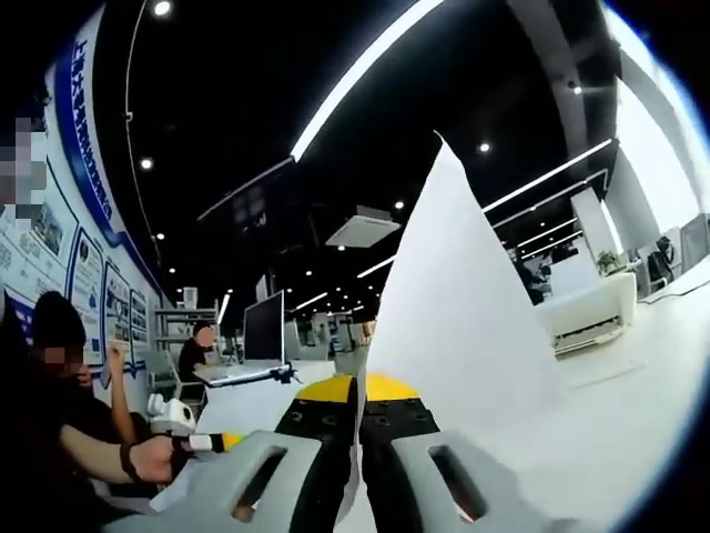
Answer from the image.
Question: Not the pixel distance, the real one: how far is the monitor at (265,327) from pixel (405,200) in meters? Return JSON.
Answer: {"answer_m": 3.25}

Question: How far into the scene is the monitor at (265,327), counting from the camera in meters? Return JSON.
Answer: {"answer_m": 0.76}

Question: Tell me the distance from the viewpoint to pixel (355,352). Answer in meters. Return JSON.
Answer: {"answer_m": 5.19}

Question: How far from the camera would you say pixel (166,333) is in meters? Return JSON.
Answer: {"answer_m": 4.06}

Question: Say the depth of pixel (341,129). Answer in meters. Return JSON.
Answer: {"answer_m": 2.12}

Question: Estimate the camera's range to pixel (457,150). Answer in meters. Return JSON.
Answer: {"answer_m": 2.55}

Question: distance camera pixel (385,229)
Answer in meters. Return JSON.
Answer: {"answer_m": 3.59}

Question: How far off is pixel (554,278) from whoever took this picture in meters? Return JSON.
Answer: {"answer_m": 0.69}

